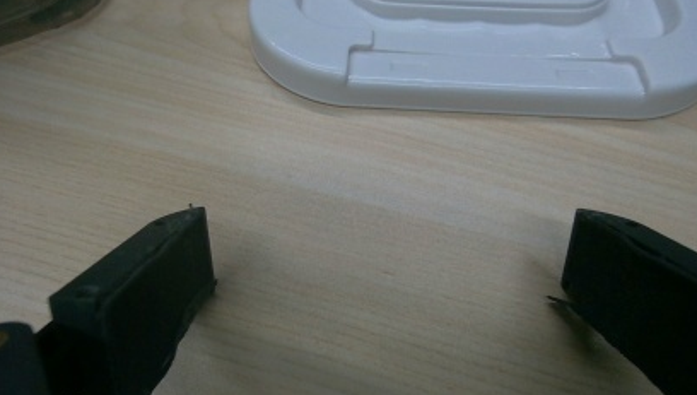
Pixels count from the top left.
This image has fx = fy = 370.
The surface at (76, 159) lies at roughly 117 mm from the camera.
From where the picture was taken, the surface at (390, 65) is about 119 mm away.
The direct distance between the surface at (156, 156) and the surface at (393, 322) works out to 87 mm.
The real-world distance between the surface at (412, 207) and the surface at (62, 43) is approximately 145 mm.
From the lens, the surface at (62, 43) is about 141 mm away.
